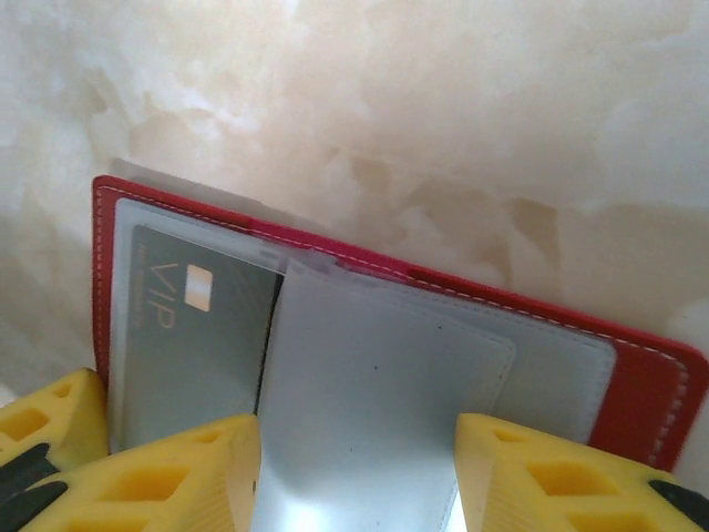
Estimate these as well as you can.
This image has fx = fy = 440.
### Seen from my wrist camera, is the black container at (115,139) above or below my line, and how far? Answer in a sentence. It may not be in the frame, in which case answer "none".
none

### Point to the wallet, then give the depth in centimeters. It may not be in the frame, in which case answer "none".
(654,392), 8.1 cm

### What planar nudge makes the fingers point straight at the sleeve at (377,367)? Answer in a sentence. It may not be in the frame, in which case answer "none".
To center the sleeve at (377,367) on the tool axis, the gripper moves 0.5 cm right and 0.8 cm up.

